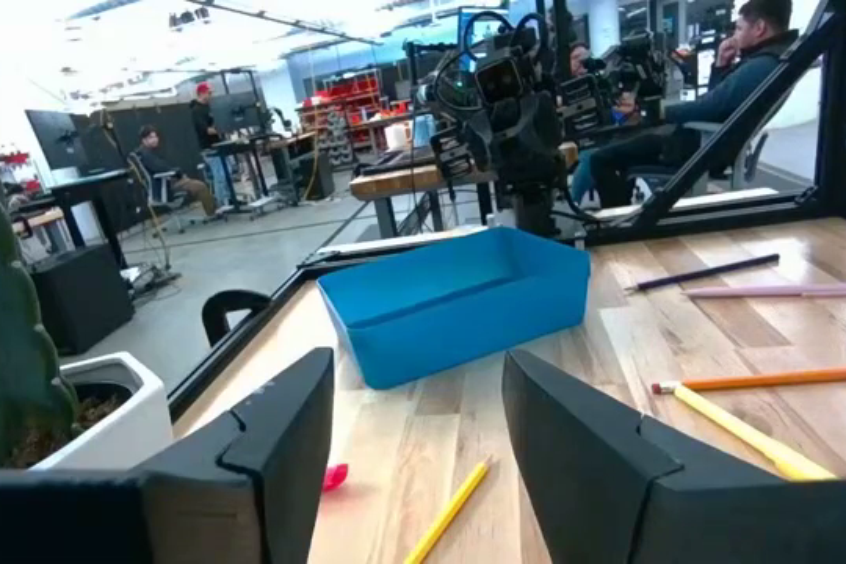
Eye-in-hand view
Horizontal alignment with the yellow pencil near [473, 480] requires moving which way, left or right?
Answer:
Right.
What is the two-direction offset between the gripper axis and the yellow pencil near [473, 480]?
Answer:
5.1 cm to the right, then 18.1 cm down.
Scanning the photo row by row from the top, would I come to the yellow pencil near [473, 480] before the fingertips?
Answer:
No.
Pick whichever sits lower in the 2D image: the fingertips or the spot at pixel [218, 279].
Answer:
The fingertips.
